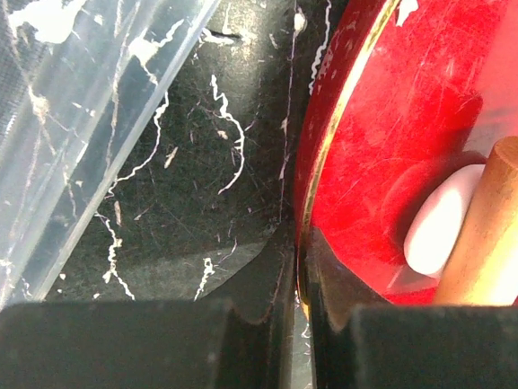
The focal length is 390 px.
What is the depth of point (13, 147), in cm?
9.2
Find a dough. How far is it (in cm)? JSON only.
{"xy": [438, 220], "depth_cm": 15.4}
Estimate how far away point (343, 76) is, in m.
0.096
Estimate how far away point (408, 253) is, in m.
0.163
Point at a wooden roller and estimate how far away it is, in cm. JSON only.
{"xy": [514, 222], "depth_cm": 13.7}
